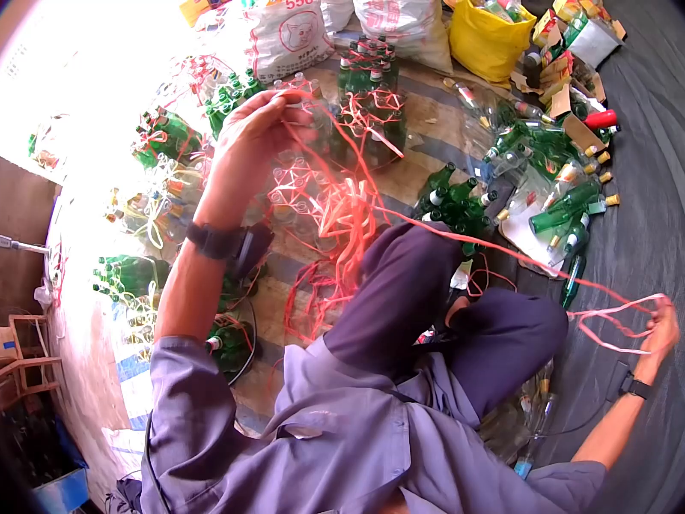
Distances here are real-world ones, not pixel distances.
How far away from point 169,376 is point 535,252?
1079 mm

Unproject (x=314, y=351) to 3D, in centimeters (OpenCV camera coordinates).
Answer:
(-5.1, 16.9, 45.1)

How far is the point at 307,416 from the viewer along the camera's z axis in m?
0.271

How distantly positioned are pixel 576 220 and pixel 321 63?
1.286m

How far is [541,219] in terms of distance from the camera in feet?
2.463

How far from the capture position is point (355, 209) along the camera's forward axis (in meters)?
0.379

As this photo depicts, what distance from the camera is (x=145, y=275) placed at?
744 millimetres

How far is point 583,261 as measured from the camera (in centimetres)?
71.5

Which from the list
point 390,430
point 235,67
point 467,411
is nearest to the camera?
point 390,430

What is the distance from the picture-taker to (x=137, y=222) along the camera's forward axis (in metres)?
0.775

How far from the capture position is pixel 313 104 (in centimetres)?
70.7

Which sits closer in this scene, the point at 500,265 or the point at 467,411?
the point at 467,411

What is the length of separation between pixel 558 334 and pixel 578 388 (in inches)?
20.19

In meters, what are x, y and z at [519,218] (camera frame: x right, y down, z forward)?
(0.643, -0.144, 0.802)

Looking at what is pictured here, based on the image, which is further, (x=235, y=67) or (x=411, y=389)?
(x=235, y=67)

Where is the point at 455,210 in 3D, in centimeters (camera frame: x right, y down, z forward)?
(32.0, -13.3, 69.9)

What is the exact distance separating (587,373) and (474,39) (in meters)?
1.379

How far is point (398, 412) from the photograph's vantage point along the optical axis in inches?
12.70

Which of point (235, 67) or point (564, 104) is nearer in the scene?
point (564, 104)

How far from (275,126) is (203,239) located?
156 mm

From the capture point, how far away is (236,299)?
0.779 metres

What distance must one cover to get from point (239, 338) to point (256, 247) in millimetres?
537

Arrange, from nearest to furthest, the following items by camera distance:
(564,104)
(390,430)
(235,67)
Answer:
(390,430), (564,104), (235,67)
